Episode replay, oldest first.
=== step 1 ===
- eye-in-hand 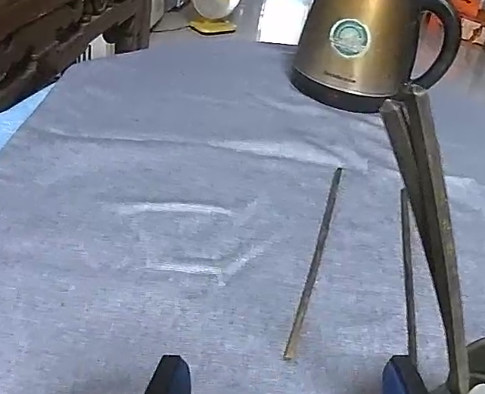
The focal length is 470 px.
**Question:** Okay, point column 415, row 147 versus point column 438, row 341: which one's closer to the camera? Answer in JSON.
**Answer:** {"value": "point column 415, row 147"}

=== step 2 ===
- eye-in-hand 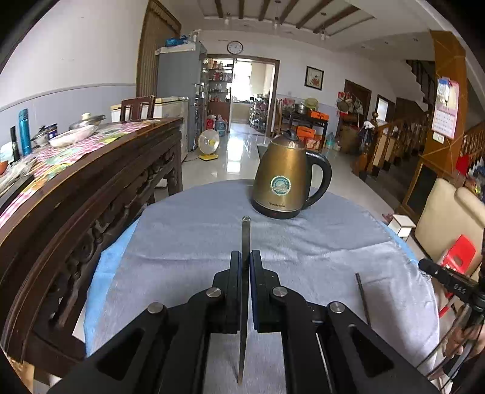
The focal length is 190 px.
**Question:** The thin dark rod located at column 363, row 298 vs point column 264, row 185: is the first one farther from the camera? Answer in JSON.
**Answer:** {"value": false}

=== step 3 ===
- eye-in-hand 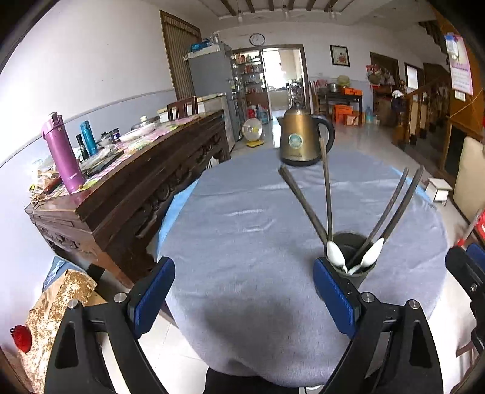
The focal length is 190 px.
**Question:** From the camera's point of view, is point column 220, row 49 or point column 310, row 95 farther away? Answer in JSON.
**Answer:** {"value": "point column 310, row 95"}

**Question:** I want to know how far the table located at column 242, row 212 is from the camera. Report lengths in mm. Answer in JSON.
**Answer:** {"value_mm": 473}

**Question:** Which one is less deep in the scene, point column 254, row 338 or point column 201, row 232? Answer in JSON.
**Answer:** {"value": "point column 254, row 338"}

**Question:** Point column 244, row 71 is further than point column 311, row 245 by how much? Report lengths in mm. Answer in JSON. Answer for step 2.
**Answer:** {"value_mm": 3131}

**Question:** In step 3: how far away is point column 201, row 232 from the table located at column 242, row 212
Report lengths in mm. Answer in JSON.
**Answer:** {"value_mm": 116}

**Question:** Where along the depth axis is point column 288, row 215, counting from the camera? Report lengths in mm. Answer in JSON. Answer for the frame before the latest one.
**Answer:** {"value_mm": 488}

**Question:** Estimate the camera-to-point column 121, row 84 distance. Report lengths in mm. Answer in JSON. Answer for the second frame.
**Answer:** {"value_mm": 1326}

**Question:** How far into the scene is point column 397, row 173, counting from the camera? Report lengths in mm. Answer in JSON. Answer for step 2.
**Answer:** {"value_mm": 2174}

